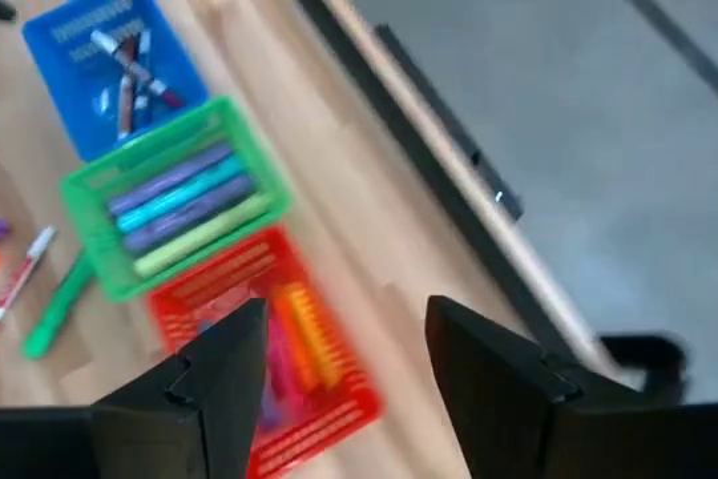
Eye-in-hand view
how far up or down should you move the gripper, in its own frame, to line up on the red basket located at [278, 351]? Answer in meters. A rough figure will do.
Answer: Down by 0.15 m
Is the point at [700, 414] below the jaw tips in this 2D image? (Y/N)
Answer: Y
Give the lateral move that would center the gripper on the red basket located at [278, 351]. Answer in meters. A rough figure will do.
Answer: Left by 0.04 m
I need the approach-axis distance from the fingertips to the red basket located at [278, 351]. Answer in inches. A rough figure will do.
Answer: 7 in
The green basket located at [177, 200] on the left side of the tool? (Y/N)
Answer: Y
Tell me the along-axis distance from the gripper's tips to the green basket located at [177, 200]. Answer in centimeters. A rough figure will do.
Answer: 26 cm
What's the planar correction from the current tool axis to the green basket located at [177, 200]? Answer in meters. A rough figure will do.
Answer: Left by 0.12 m, then down by 0.04 m
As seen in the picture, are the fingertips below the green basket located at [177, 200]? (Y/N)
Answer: Y
